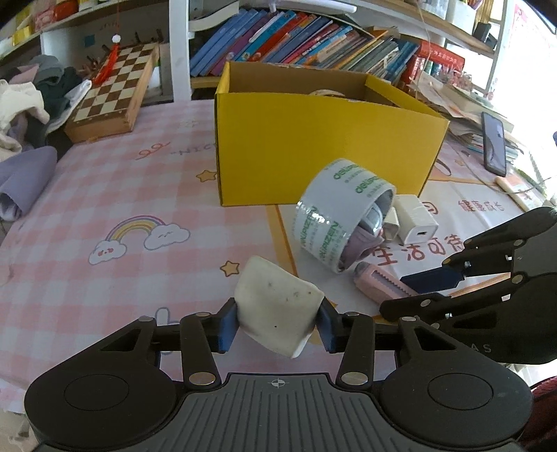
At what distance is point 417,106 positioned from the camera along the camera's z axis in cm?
25.5

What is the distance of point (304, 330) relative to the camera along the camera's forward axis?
4.96 inches

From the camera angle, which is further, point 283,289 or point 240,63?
point 240,63

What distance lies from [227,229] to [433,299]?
0.181m

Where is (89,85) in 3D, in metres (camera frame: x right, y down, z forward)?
(-0.390, -0.318, 0.355)

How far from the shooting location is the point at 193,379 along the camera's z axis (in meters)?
0.059

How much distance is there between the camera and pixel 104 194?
0.260 meters

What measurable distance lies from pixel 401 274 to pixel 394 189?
0.081 meters

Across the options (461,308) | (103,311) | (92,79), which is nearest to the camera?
(461,308)

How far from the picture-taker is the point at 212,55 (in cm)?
50.6

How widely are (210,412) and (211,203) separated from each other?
0.233m

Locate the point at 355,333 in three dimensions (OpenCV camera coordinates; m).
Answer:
(0.027, 0.033, 0.085)

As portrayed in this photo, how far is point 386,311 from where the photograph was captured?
0.168m

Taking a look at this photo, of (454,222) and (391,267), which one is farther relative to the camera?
(454,222)

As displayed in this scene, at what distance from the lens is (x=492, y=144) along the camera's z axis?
1.404 ft

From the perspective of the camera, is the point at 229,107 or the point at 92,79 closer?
the point at 229,107

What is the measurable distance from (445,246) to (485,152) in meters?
0.402

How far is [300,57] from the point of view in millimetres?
544

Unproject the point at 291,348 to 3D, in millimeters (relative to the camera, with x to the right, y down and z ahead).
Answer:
(6, 56, 126)

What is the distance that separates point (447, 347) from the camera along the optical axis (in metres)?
0.068

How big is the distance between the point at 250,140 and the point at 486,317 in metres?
0.210

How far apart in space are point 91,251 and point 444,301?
11.32 inches

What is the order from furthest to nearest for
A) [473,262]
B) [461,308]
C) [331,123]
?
[331,123], [473,262], [461,308]
